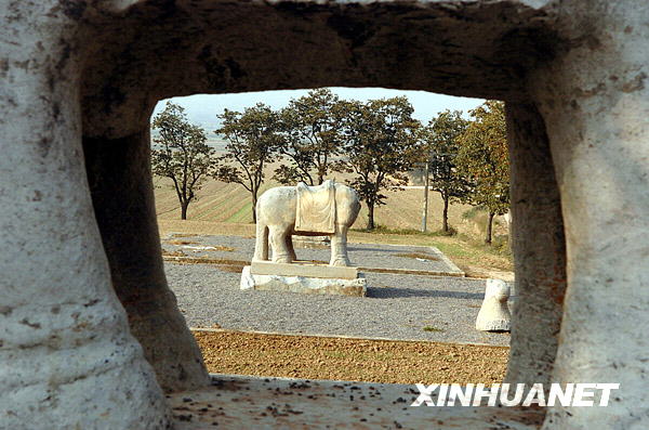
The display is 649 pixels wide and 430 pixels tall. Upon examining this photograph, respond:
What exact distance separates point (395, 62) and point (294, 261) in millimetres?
10178

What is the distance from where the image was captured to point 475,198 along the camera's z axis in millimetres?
20672

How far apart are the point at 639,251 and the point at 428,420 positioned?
1226 millimetres

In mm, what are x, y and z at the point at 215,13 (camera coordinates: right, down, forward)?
(-373, -690, 2139)

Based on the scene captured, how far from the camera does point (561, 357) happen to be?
212 cm

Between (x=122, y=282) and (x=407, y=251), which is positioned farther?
(x=407, y=251)

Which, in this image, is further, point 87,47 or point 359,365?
point 359,365

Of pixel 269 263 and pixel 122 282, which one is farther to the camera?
pixel 269 263

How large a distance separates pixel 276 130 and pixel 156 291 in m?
27.6

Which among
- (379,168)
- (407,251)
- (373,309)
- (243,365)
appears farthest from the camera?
(379,168)

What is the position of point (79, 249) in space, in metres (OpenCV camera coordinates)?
(-0.76, 0.11, 1.94)

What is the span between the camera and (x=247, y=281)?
11.2m

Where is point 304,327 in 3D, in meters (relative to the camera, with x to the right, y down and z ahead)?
(-0.27, 1.53, 8.50)

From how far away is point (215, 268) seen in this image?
13.8 m

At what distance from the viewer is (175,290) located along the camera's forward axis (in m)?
10.9

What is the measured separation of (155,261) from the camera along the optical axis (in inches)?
139

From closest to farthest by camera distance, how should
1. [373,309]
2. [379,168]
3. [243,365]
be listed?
[243,365], [373,309], [379,168]

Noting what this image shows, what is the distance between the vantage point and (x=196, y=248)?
1694cm

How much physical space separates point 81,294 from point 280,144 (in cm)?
2868

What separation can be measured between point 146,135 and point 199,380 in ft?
4.43

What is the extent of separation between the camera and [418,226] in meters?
32.4

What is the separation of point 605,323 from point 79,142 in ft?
5.94

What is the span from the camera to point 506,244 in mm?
21547
